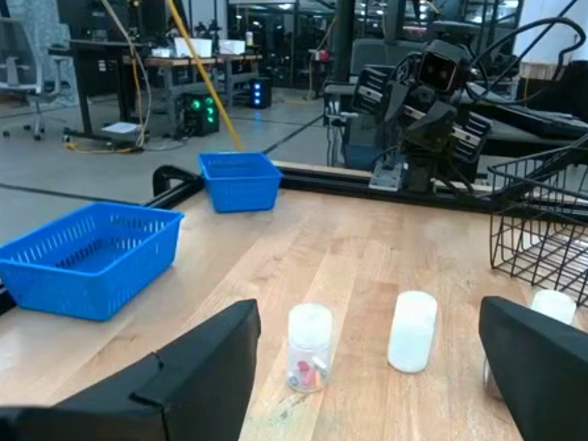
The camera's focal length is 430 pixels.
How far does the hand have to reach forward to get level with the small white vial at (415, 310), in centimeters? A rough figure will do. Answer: About 19 cm, forward only.
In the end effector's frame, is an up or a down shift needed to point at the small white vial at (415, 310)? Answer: Shift down.
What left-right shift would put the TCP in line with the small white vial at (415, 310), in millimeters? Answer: Maybe 53 mm right.
